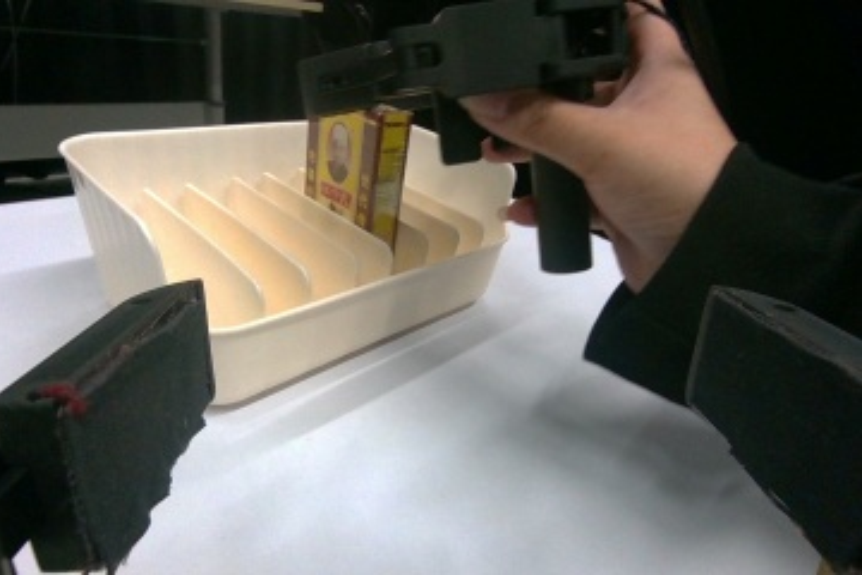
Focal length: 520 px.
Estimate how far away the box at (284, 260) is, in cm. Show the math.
Actual size ≈ 22.5 cm
Endpoints: (99, 272), (498, 248)
Apparent size = √((498 - 99)² + (272 - 248)²) = 400 px
Depth = focal length · actual size / apparent size = 520 · 22.5 / 400 = 29.2 cm
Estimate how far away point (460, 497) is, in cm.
21.9
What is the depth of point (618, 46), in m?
0.183
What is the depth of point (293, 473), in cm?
21.7
